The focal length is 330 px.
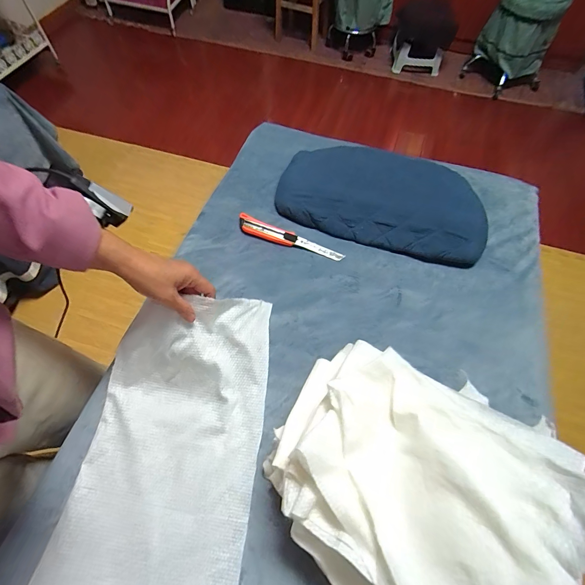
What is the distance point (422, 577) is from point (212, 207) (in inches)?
25.88

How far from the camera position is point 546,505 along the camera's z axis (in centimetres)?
27.9

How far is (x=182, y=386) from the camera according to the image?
0.509 m

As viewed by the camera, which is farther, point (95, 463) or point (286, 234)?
point (286, 234)

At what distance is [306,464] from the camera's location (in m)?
0.331

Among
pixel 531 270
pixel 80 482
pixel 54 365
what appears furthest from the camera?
pixel 531 270

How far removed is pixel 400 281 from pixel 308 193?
253 mm

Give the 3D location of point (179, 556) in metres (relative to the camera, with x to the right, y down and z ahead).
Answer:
(-0.144, 0.336, 0.415)

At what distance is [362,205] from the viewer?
25.31 inches

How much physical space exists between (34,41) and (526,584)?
104.40 inches

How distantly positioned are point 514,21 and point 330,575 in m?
2.321

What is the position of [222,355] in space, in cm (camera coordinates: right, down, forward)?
(-10.9, 9.8, 50.6)

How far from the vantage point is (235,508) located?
0.440 m

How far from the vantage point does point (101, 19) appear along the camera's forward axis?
6.832 feet

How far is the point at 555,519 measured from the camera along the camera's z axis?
10.63 inches

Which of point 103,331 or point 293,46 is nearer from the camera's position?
point 103,331

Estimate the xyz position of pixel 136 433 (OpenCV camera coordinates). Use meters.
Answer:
(-0.229, 0.207, 0.478)

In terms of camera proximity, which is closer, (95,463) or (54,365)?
(95,463)

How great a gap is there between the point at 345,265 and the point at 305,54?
6.652 ft

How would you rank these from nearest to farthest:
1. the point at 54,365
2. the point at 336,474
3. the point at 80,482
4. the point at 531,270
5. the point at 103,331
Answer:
1. the point at 336,474
2. the point at 80,482
3. the point at 54,365
4. the point at 531,270
5. the point at 103,331

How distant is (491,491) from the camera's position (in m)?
0.300

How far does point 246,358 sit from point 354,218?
34.3 centimetres

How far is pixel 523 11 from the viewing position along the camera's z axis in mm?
1584
